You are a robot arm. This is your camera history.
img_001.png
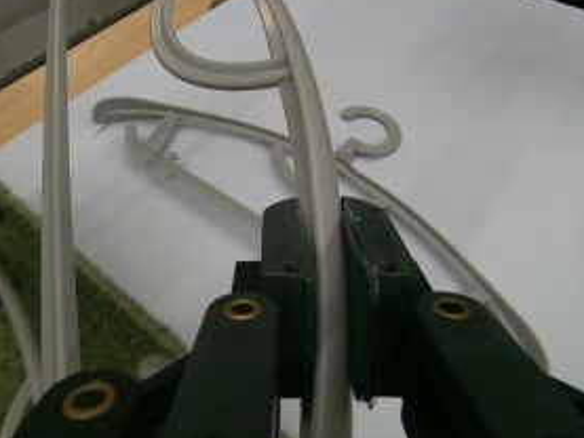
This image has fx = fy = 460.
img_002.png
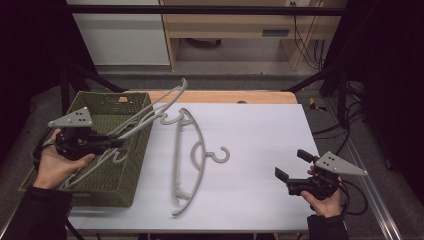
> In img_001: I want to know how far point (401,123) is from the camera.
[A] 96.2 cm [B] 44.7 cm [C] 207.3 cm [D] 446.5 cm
B
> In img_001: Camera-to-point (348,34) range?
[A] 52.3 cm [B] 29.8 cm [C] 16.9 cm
A
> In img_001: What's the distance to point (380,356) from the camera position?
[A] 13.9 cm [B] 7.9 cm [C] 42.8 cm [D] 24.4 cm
B
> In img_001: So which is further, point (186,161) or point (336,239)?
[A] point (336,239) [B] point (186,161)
B
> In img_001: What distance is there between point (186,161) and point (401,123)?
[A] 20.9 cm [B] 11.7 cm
A
